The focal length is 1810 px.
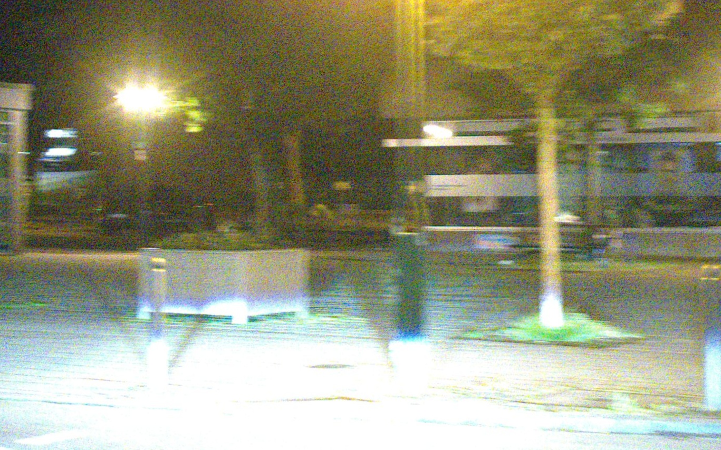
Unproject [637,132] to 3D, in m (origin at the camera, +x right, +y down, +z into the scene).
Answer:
(6.19, -2.05, 40.63)

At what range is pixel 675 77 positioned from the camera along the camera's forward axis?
3308cm

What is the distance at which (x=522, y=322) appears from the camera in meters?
18.7

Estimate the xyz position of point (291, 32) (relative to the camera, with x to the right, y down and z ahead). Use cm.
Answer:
(-149, -412, 3898)

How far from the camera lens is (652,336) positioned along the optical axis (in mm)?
17095

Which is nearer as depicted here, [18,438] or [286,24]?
[18,438]

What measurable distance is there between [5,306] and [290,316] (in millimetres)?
3435

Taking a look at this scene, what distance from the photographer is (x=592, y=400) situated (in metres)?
12.0

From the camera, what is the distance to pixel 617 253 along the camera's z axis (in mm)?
32839

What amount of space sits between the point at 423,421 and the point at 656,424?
55.3 inches

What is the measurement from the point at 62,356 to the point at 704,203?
31919mm

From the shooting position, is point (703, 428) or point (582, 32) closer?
point (703, 428)

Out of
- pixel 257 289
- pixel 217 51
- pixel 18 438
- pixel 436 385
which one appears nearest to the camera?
pixel 18 438

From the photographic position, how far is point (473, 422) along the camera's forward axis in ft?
36.1

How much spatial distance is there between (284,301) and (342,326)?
67cm

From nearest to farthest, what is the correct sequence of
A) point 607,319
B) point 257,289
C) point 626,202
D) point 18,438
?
point 18,438 < point 257,289 < point 607,319 < point 626,202

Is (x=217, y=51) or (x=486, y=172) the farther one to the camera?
(x=486, y=172)

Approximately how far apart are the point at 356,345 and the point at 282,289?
271cm

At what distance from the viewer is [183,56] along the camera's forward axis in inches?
1264

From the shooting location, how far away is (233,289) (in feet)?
58.0

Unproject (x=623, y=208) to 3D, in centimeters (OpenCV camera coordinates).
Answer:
(597, -38, 4124)

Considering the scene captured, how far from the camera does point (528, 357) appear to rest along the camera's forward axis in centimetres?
1494

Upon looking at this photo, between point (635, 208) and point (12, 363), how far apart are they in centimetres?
2880
